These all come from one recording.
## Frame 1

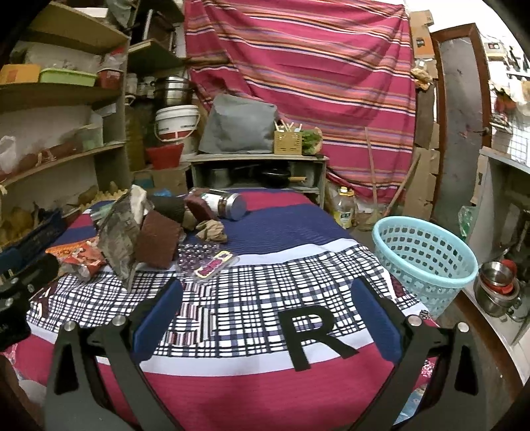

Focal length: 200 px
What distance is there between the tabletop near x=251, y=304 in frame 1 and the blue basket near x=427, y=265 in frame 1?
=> It comes to 0.454 metres.
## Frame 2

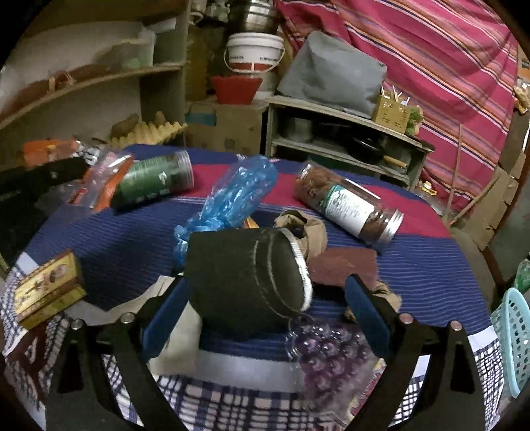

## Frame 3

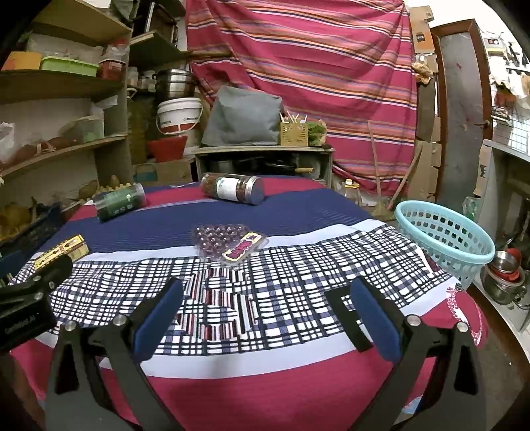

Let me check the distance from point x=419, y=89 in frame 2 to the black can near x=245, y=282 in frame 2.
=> I get 1.373 metres.
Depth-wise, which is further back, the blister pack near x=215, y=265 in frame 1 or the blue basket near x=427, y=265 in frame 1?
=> That would be the blue basket.
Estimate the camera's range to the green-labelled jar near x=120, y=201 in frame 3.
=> About 0.376 metres from the camera.
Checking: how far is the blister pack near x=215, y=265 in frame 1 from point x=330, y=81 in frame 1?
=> About 1.513 metres apart.
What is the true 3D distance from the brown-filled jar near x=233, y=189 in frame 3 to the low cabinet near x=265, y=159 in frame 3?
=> About 0.816 metres apart.
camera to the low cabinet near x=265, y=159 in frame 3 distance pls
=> I'd say 1.170 metres.
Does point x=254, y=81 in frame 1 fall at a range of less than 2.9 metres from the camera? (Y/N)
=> Y
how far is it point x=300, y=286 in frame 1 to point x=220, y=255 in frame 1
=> Roughly 0.132 metres.
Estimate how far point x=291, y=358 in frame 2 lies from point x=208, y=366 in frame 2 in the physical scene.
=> ~0.064 metres
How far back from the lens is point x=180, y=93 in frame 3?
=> It's roughly 1.030 metres from the lens.
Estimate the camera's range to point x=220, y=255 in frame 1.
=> About 0.305 metres.
